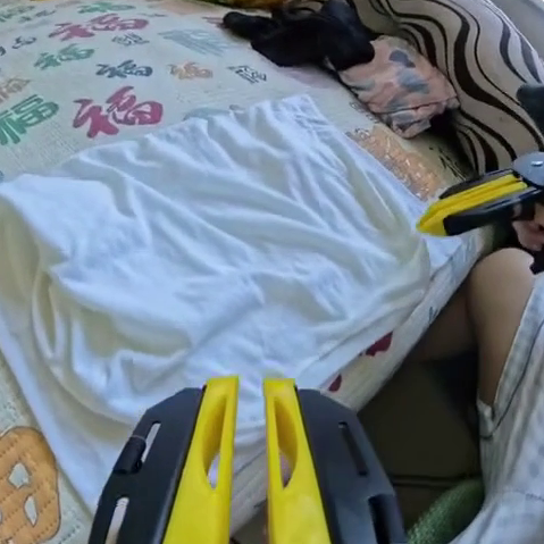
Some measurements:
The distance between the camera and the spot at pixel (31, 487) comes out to 170 millimeters.
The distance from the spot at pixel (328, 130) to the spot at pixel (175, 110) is 263 millimeters.
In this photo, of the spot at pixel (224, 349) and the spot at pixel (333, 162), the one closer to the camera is the spot at pixel (224, 349).
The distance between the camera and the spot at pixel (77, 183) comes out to 343 millimeters.
